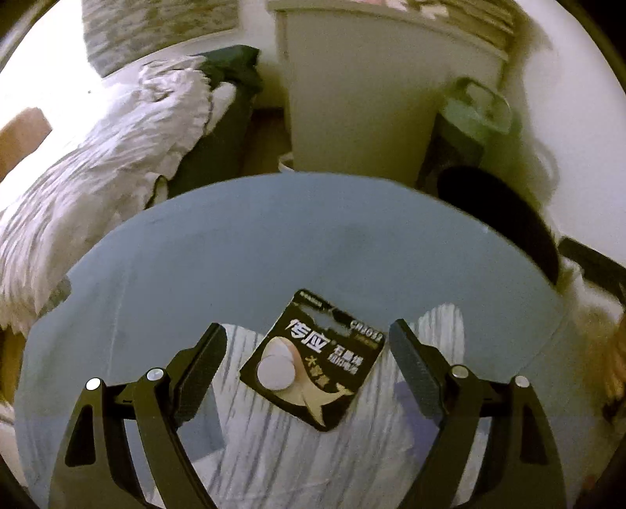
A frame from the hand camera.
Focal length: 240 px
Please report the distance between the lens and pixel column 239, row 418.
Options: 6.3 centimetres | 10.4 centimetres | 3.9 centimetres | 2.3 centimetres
10.4 centimetres
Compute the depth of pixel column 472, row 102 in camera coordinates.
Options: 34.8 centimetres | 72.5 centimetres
34.8 centimetres
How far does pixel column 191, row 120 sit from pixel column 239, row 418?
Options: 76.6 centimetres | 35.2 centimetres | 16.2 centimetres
76.6 centimetres
